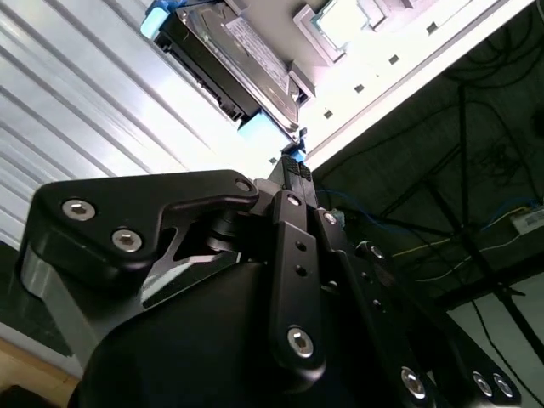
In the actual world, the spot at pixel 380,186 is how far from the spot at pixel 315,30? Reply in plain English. Somewhere around 1.111 metres.
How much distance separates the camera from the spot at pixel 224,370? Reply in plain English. It's about 0.061 metres away.
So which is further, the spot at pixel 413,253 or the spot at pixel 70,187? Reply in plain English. It would be the spot at pixel 413,253.
